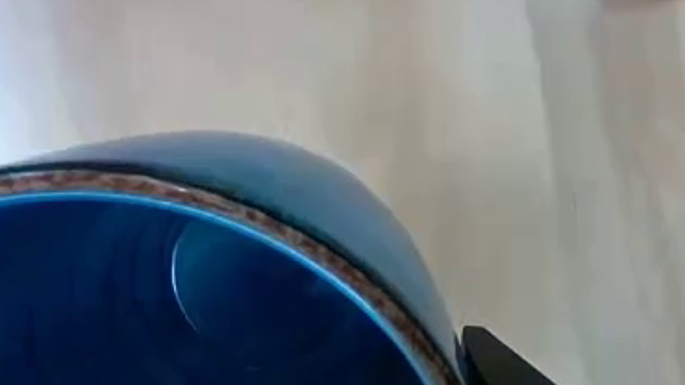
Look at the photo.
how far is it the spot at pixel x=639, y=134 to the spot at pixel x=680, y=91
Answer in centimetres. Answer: 2.2
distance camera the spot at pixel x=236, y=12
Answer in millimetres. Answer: 203
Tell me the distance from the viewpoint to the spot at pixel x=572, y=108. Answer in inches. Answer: 9.1
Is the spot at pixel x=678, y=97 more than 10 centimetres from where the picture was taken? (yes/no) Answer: yes
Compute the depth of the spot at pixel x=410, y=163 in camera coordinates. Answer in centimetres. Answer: 19.7
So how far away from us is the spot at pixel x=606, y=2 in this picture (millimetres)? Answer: 228
